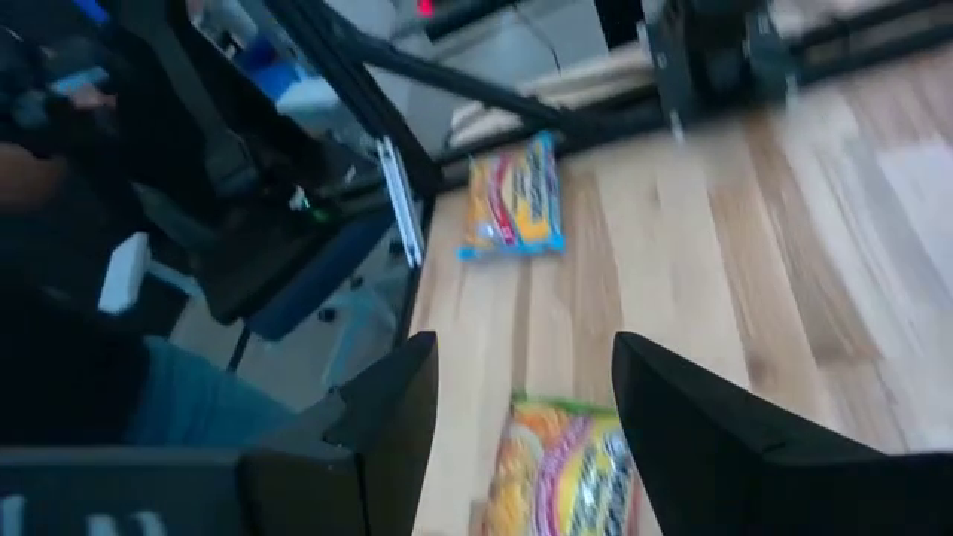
How far must the end effector move forward until its tips are level with the packet near (x=514, y=225)?
Options: 55.6 cm | 39.7 cm
39.7 cm
